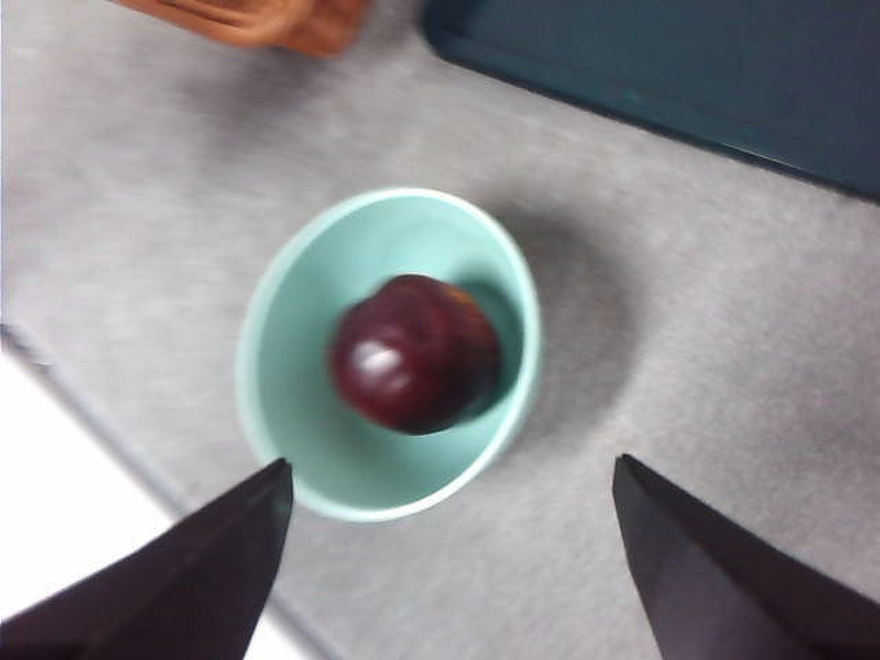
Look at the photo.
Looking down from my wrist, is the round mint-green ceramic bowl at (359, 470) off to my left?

Yep

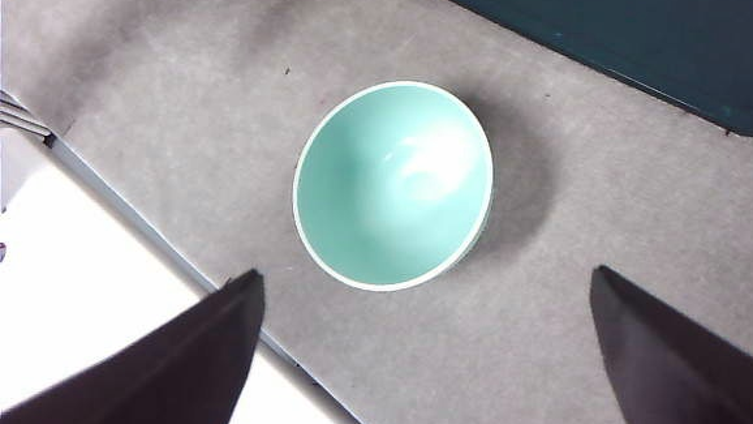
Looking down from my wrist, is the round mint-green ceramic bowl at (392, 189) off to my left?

Yep

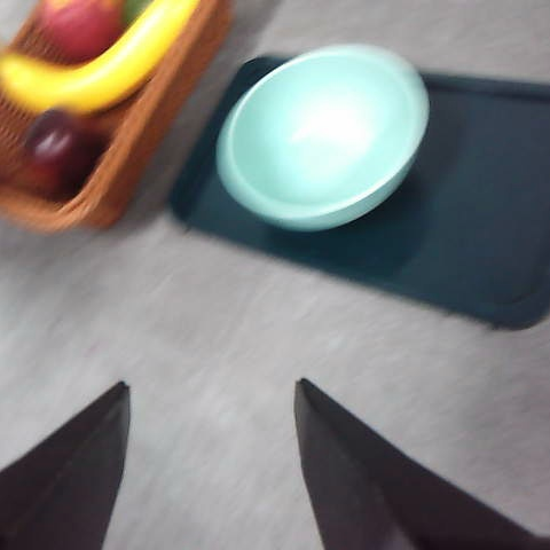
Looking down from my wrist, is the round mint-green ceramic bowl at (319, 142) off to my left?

Nope

